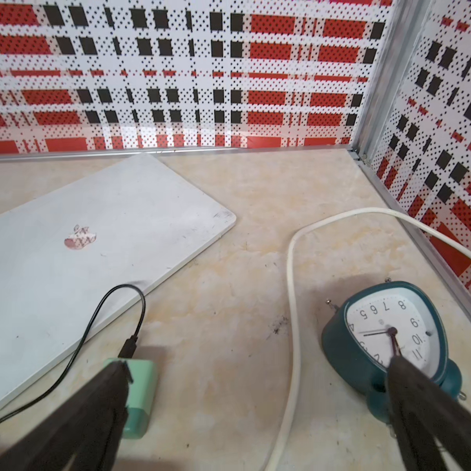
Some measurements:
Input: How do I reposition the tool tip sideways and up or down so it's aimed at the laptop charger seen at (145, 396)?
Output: Left by 3.2 in; down by 4.0 in.
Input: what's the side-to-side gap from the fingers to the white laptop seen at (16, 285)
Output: Left by 9.3 in.
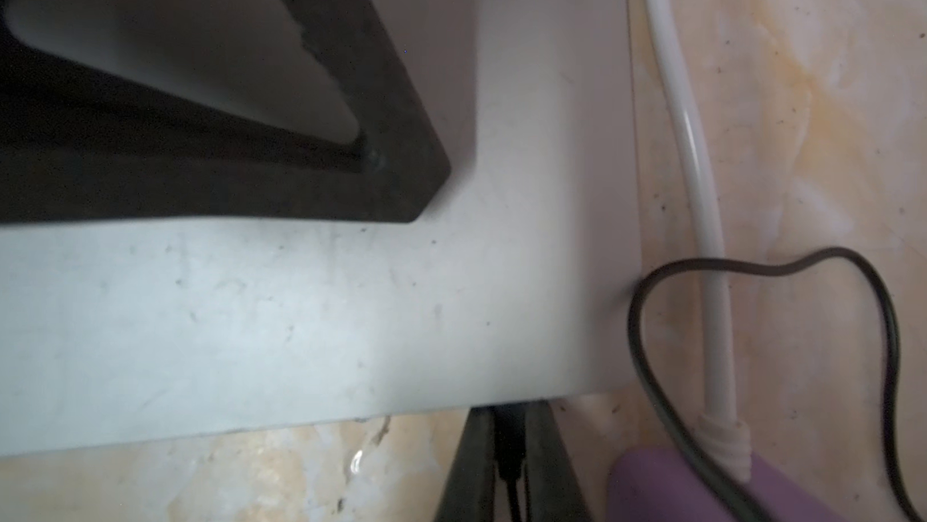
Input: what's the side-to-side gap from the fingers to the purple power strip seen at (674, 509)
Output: Right by 1.4 in.
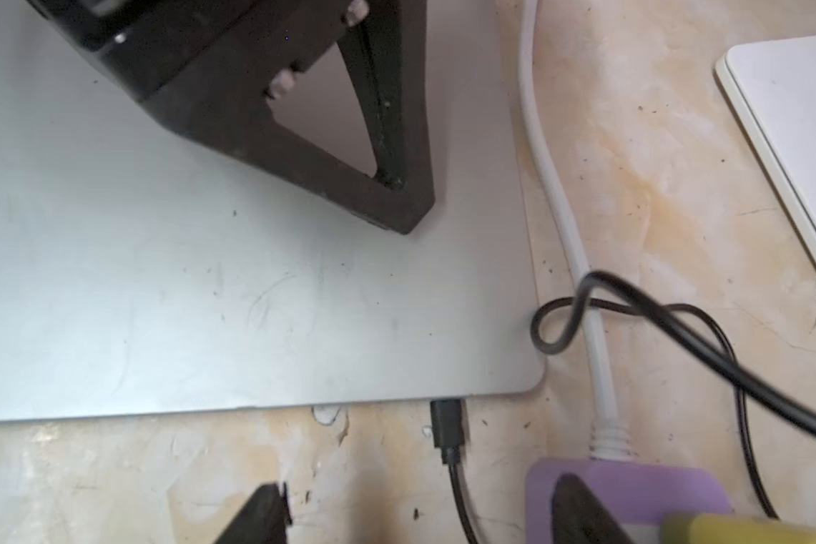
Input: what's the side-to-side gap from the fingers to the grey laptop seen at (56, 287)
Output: Left by 3.9 in.
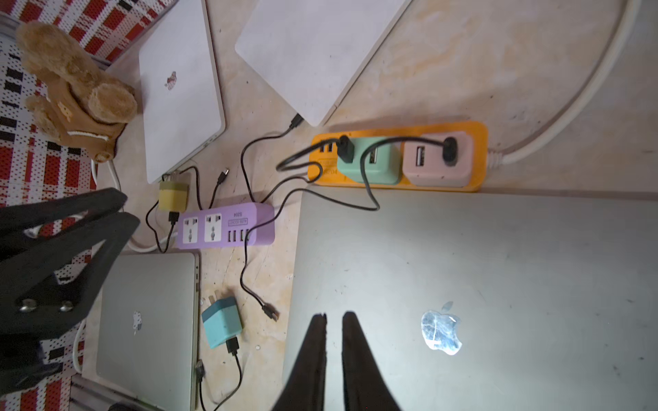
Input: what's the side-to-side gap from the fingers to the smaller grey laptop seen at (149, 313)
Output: Left by 12.1 in.
